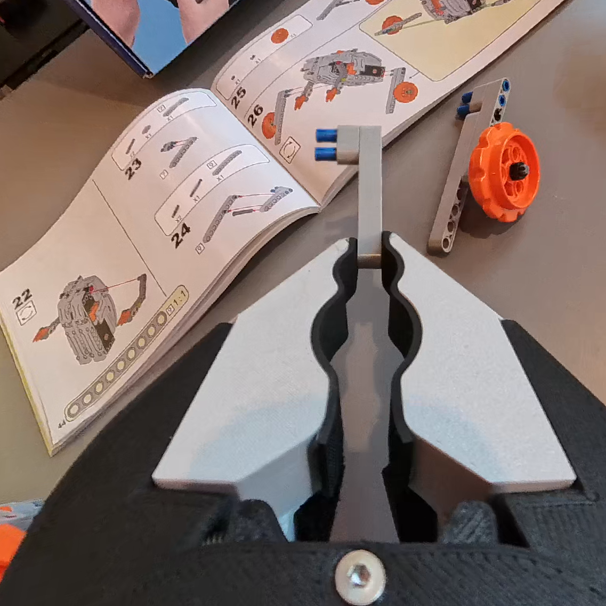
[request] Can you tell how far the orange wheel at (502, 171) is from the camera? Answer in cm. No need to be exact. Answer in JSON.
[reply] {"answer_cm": 16}
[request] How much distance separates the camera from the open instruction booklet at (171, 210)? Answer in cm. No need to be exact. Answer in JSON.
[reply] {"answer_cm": 24}
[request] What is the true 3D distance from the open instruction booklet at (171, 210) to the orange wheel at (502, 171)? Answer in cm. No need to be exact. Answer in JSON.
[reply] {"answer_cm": 17}
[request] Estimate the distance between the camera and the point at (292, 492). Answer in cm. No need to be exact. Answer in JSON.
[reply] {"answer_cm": 7}
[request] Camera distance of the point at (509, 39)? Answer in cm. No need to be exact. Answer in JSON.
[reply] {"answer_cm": 20}
